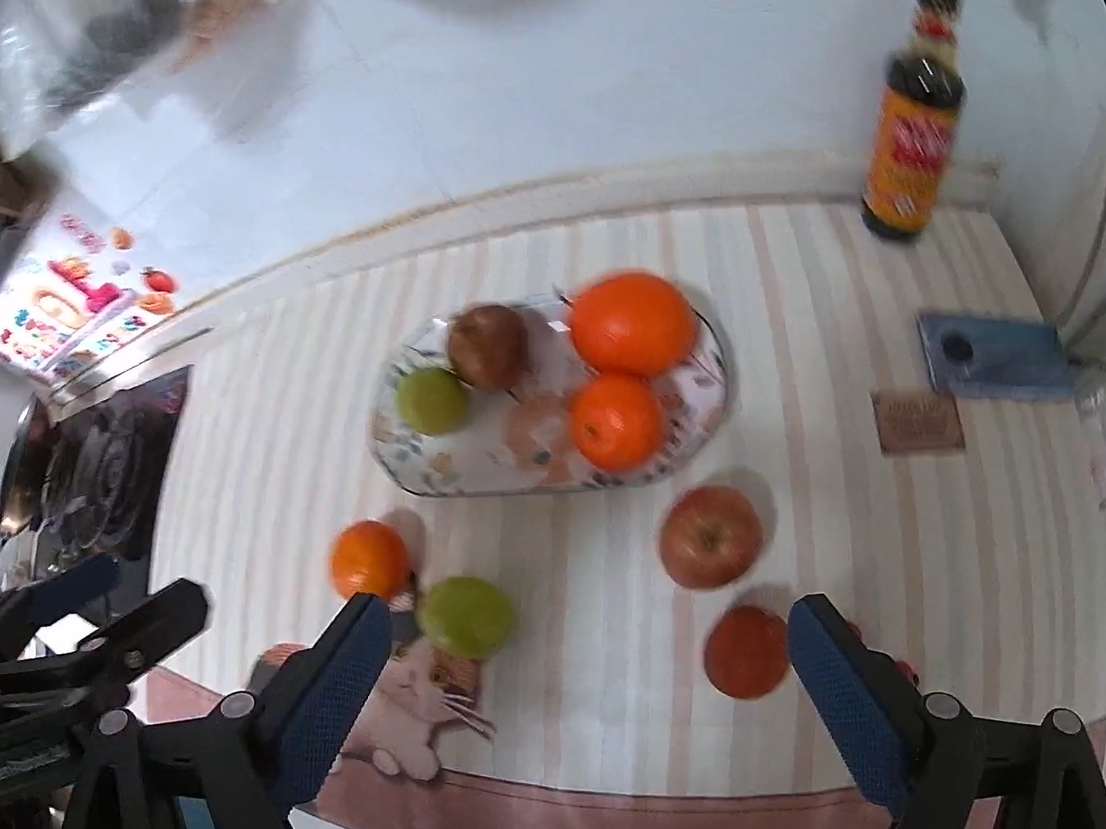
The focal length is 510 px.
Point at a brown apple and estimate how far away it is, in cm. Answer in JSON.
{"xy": [712, 534], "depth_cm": 26.6}
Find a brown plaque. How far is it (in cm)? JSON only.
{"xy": [912, 419], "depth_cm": 31.2}
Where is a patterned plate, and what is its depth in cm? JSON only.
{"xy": [511, 448], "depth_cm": 36.8}
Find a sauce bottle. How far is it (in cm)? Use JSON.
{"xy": [926, 89], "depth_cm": 21.5}
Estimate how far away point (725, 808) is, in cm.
25.9
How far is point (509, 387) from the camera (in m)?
0.39
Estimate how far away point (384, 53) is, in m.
0.27
